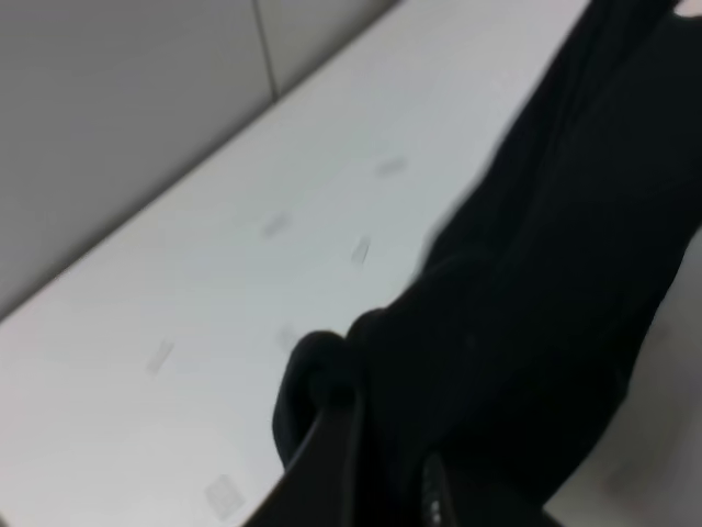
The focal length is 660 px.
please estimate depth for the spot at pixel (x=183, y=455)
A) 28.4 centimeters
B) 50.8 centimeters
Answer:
B
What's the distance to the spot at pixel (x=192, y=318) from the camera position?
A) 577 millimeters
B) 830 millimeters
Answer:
A
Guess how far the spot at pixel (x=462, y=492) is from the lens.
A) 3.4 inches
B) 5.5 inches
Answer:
A
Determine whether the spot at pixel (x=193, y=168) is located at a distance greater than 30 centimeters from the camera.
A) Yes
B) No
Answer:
A
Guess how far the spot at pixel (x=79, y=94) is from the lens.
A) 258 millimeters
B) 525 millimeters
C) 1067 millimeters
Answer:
B
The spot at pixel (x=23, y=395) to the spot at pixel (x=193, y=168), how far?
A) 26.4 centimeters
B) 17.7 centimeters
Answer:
A
